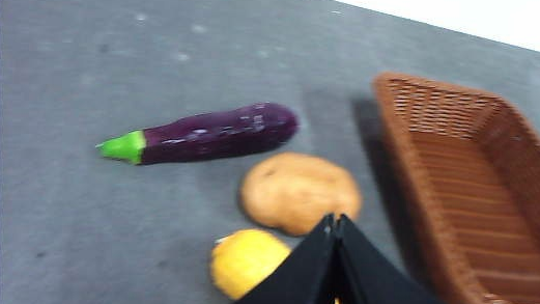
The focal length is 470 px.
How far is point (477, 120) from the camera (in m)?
0.58
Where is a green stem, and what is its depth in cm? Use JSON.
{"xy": [124, 147], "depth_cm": 36.2}
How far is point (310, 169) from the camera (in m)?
0.36
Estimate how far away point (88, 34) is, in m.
0.49
